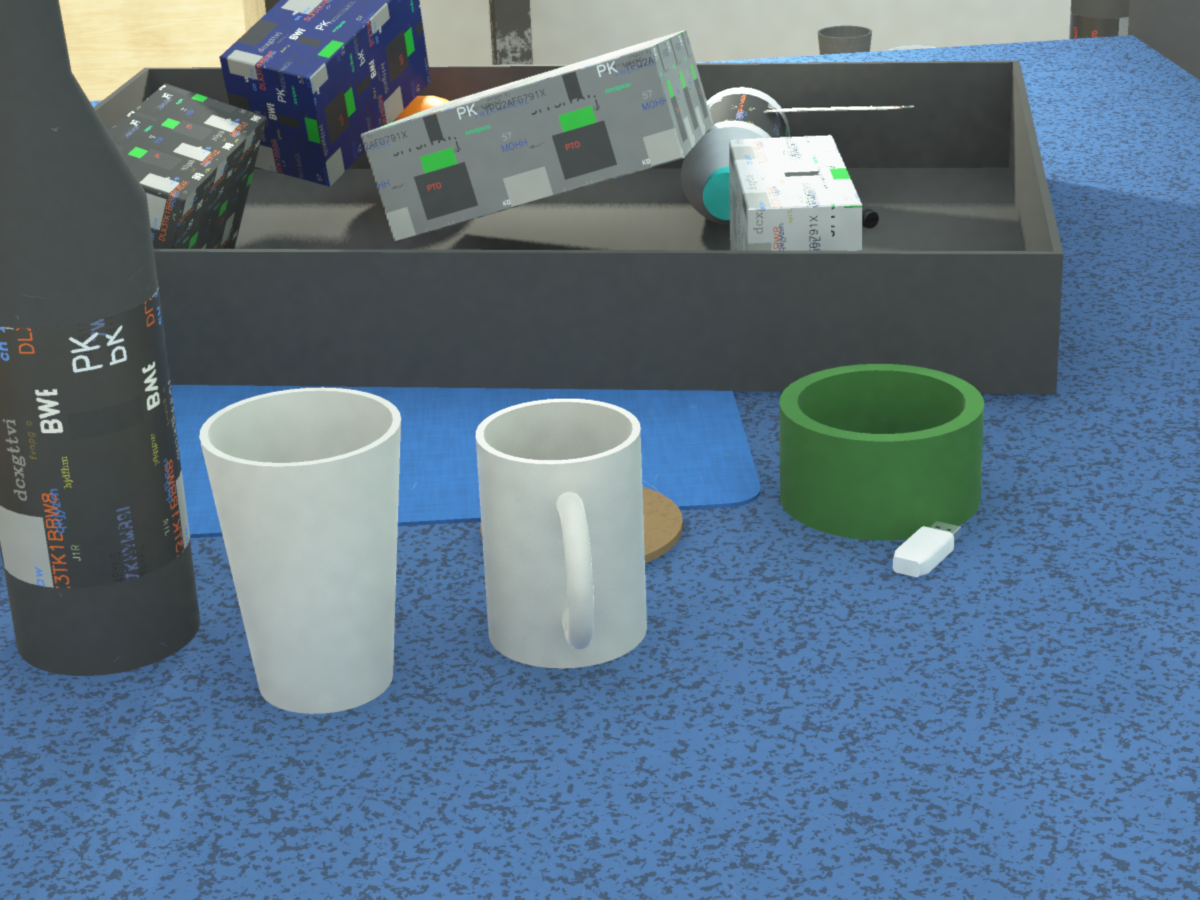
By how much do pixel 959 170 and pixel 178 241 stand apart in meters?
0.558

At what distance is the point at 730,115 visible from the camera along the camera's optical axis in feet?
4.497

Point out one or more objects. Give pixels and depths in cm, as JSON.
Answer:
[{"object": "cup", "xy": [311, 539], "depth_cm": 80.7}, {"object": "USB stick", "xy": [925, 549], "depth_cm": 93.4}]

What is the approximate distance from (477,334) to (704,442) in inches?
5.65

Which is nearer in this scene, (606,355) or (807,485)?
(807,485)

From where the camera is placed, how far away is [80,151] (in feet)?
2.667

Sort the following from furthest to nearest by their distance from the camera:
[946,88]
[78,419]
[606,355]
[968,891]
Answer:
[946,88]
[606,355]
[78,419]
[968,891]

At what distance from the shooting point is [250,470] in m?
0.795

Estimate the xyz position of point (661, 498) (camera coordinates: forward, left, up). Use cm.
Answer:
(100.0, -2.8, -2.2)

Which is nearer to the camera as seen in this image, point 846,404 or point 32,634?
point 32,634

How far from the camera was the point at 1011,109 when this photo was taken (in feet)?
4.744

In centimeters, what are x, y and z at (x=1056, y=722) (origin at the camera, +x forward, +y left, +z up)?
(81.9, -17.2, -10.3)

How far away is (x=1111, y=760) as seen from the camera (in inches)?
31.22

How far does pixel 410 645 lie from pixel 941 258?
0.360m

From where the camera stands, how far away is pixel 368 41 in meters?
1.350

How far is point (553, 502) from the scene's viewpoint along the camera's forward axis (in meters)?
0.841

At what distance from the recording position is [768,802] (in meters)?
0.776

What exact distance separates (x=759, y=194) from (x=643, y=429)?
0.578ft
